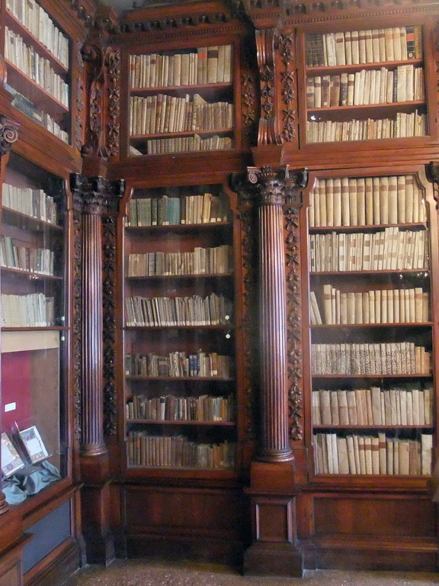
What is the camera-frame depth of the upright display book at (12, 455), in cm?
298.0
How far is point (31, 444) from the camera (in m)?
3.21
